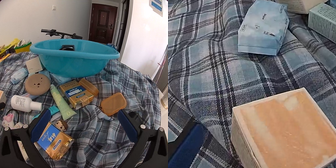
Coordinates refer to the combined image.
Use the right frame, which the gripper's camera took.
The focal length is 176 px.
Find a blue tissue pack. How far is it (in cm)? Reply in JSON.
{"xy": [263, 31], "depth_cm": 17.3}
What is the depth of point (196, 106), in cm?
13.8
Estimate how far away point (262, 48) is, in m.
0.17
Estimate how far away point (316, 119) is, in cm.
9.6
